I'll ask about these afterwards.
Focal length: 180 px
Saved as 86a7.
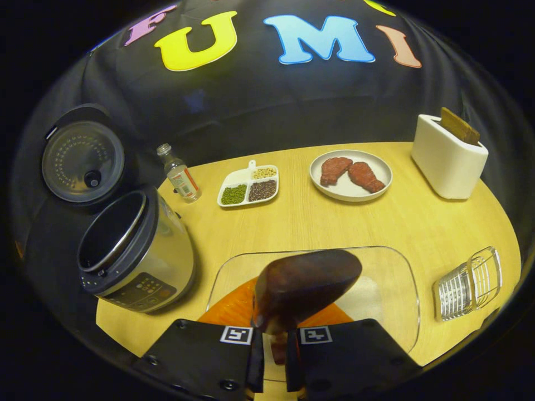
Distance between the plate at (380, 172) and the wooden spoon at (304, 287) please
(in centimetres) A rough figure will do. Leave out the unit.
44
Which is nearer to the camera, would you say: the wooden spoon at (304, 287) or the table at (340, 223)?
wooden spoon
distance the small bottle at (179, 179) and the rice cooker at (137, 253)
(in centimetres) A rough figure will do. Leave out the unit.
30
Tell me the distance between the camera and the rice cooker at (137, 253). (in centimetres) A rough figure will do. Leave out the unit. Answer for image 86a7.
17
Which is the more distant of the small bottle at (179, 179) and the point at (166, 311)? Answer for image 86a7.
small bottle at (179, 179)
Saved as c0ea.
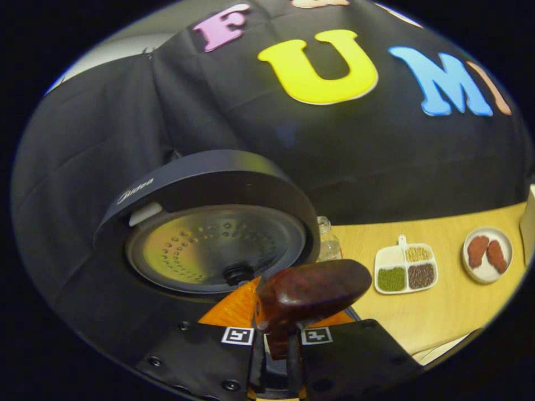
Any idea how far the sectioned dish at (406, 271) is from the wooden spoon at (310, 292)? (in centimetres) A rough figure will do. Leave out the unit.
41
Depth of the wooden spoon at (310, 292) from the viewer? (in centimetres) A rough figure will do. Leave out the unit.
6
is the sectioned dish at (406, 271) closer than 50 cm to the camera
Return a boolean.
true
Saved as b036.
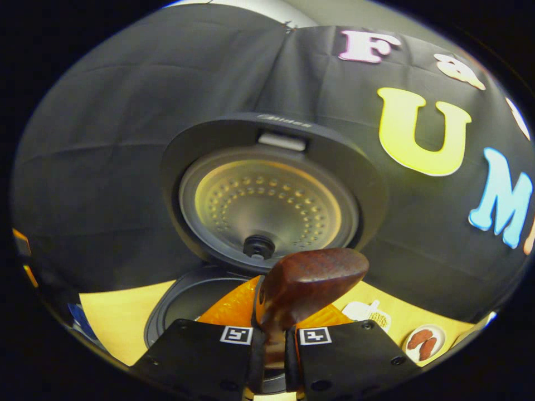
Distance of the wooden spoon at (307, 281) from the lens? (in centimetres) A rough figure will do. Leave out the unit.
6
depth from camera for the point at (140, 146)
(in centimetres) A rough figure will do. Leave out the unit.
60
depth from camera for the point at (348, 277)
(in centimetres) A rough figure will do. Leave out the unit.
6
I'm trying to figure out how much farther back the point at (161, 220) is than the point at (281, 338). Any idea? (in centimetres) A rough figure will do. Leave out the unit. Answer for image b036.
71
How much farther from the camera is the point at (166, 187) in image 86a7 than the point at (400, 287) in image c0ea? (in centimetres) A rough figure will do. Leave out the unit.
36
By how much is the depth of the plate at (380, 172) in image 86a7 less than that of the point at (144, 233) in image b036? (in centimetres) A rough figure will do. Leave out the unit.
35
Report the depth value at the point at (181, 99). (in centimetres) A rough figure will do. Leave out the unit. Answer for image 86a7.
49
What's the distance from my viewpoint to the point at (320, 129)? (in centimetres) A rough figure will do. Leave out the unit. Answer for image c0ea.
47
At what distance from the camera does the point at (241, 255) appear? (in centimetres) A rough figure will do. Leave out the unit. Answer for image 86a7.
31
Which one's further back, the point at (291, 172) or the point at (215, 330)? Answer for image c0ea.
point at (291, 172)
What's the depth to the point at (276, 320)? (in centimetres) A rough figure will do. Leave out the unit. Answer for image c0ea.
6
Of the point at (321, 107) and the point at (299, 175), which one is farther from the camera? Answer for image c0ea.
point at (299, 175)
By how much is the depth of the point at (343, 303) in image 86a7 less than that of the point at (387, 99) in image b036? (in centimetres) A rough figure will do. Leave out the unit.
21
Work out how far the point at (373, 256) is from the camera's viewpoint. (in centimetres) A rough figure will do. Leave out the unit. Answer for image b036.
49
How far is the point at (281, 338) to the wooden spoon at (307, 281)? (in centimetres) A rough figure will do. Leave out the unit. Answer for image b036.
5
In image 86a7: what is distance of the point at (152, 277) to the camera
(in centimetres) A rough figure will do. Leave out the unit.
18
